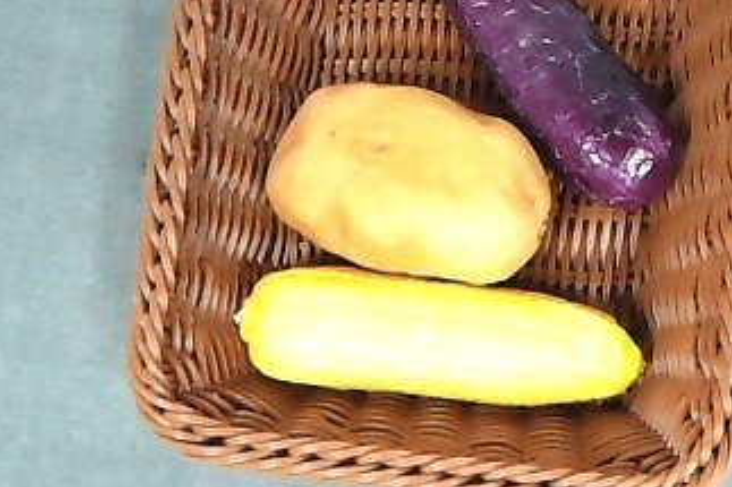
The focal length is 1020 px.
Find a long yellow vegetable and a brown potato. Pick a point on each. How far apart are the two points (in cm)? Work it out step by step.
Long yellow vegetable: at (436, 334), depth ≈ 32.5 cm
Brown potato: at (411, 182), depth ≈ 30.9 cm
Difference in the image plane ≈ 4.6 cm
Depth difference = 32.5 − 30.9 = 1.6 cm
Distance = √(difference in the image plane² + depth difference²) = √(4.6² + 1.6²) = 4.9 cm
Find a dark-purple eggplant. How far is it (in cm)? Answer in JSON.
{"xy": [535, 32], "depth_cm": 32.9}
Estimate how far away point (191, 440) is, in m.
0.314
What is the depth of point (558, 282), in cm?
36.6
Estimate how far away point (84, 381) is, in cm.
38.2
